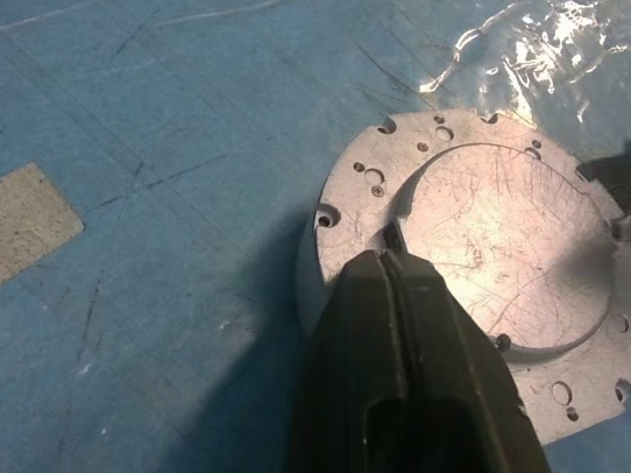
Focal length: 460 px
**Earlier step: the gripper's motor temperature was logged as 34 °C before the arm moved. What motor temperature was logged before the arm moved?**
The logged motor temperature was 34 °C.

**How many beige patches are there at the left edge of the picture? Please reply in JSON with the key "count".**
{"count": 1}

**I need to know which is nearer the camera, point (433, 239) or point (217, 217).**
point (433, 239)

**Compute the depth of point (232, 211) in camera coordinates. (in cm) Just the number.**
13.9

**In this picture, how far from the camera is the spot at pixel (496, 252) (cm)? Just the number.**
11.8

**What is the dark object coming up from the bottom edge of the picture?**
A black gripper finger

**How far from point (188, 416) is the spot at pixel (496, 252) (cm)? Just the number.**
8.8

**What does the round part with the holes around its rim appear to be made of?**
It appears to be made of bare, silvery metal.

